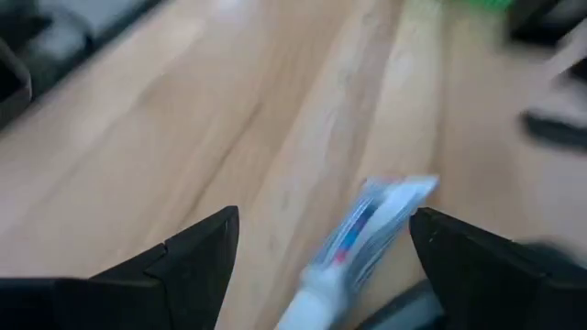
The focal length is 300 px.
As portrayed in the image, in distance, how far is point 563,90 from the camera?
242 mm

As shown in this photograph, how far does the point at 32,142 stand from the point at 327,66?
18.4 cm

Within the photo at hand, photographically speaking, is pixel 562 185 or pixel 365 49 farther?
pixel 365 49

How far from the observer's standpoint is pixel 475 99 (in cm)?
22.1

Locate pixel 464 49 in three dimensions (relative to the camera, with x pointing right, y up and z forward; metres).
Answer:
(0.147, 0.103, 0.257)

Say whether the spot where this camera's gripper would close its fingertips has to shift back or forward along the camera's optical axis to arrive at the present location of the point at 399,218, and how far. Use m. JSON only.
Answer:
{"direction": "forward", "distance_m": 0.023}

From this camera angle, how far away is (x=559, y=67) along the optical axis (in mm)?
262

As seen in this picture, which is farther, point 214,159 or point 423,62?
point 423,62

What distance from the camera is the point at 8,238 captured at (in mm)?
126

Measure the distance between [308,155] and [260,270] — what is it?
7.0cm

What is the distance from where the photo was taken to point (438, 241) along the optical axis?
88 mm

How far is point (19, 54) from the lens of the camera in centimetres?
15.4

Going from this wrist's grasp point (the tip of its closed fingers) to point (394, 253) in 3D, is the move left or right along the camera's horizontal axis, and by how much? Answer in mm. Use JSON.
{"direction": "right", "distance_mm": 38}

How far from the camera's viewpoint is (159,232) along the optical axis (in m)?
0.14

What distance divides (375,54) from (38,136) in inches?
8.94

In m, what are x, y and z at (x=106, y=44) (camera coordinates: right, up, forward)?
(-0.129, 0.084, 0.201)

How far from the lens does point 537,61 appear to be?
0.26 m

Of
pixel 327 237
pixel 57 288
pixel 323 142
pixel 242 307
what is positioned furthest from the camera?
pixel 323 142

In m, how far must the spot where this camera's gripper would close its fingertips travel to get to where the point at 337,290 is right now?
0.03

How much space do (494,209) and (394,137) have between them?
69 mm

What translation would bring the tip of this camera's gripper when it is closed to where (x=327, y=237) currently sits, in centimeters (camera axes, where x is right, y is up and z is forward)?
(0.5, -1.6, 3.6)

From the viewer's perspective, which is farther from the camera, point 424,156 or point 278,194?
point 424,156

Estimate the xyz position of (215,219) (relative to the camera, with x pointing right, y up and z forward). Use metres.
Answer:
(-0.025, -0.016, 0.093)

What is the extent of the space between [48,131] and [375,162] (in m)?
0.18

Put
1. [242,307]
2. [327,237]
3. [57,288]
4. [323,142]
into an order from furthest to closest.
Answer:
[323,142] → [327,237] → [242,307] → [57,288]

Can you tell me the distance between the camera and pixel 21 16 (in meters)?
0.16

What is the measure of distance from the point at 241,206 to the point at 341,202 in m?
0.05
